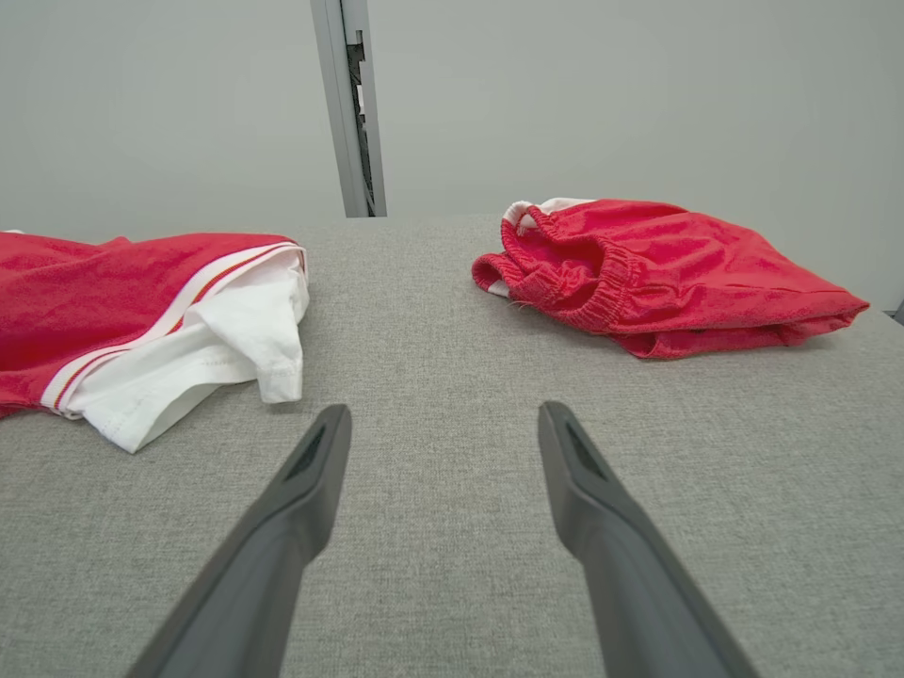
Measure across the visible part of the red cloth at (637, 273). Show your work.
Real size ≈ 18.4 cm
Opposite edges: (501, 228), (817, 334)
Size in the image = sqrt((817 - 501)^2 + (334 - 228)^2) = 333 px
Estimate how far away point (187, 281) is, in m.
0.235
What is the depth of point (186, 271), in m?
0.236
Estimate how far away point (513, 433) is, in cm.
20.7
